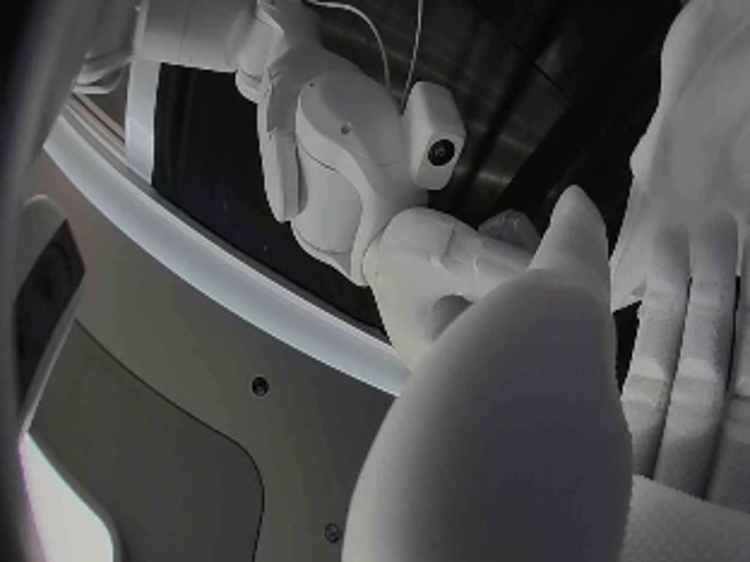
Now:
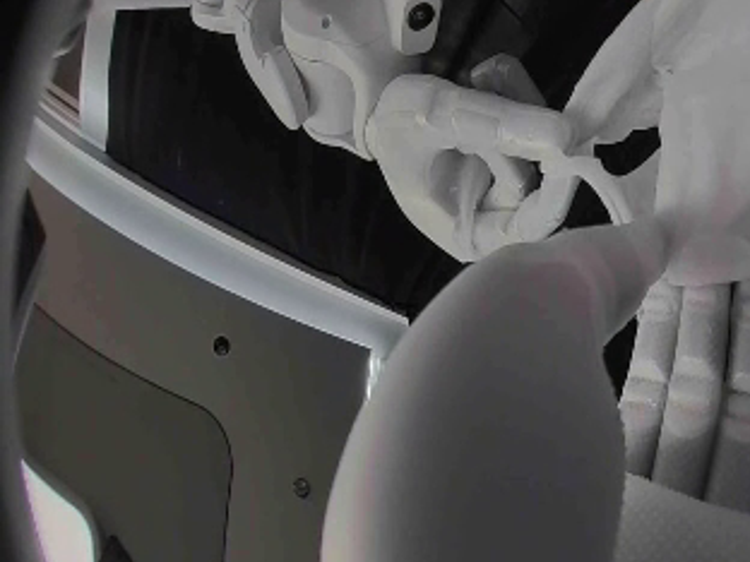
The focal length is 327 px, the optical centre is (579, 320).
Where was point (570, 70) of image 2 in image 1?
[606, 134]
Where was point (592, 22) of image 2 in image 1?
[626, 85]
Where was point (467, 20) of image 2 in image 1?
[505, 85]
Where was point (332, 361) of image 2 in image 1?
[369, 411]
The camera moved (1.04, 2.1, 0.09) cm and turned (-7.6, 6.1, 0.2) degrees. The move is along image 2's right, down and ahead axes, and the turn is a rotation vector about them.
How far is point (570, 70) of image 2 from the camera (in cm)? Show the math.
Same point in image 1: (606, 134)
Lens distortion: too large to triangulate
Estimated depth ≈ 90.5 cm
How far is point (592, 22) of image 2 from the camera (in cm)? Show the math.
Same point in image 1: (626, 85)
Lens distortion: too large to triangulate
Estimated depth ≈ 84.9 cm
